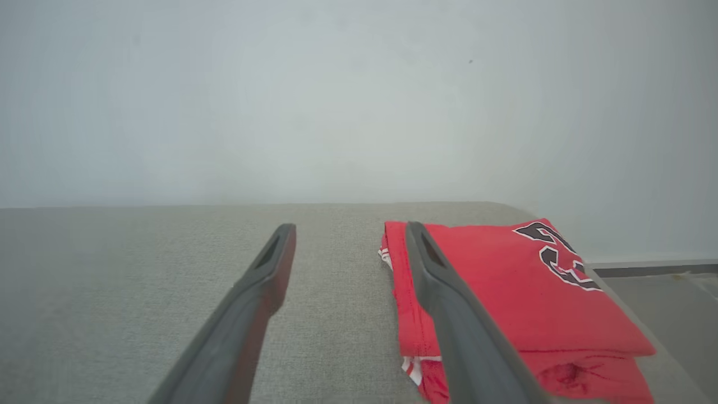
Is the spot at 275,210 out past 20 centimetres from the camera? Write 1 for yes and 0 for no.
1
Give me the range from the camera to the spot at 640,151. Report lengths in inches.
It's roughly 22.8 inches from the lens.
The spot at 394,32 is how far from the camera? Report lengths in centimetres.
Looks like 45.6 centimetres.
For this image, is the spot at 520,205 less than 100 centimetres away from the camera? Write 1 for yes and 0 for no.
1
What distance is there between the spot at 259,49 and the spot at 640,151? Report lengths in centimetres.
It's about 80.8 centimetres.
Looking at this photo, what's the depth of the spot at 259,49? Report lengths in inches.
It's 18.2 inches away.
